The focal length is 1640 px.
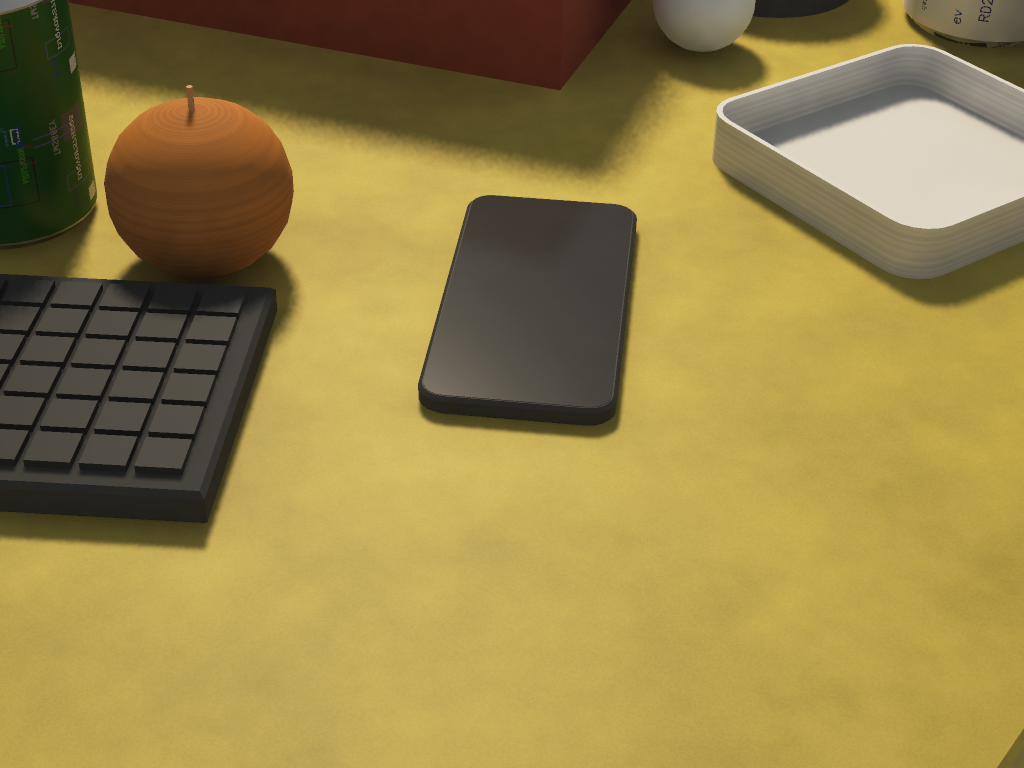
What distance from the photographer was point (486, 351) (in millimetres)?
625

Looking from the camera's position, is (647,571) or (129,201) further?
(129,201)

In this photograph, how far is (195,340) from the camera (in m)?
0.613

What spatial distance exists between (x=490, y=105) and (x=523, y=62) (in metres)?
0.032

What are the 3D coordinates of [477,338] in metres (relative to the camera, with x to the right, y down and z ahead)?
(-0.013, -0.018, 0.632)

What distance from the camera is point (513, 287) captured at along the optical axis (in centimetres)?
66.2

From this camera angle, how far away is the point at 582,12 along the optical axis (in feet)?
2.736

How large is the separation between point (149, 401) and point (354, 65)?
1.039ft

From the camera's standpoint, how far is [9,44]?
64.2cm

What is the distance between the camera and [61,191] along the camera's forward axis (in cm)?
69.0

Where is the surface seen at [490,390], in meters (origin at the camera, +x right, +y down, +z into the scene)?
(-0.008, 0.002, 0.605)

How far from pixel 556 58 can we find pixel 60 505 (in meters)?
0.377

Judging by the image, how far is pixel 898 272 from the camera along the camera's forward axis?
689 millimetres

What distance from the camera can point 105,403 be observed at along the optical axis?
58.0cm

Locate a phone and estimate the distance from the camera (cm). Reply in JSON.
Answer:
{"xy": [533, 312], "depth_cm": 64.7}

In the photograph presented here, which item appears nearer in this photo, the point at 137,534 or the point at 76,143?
the point at 137,534

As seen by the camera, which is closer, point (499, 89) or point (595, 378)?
point (595, 378)

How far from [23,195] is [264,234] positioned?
0.107m
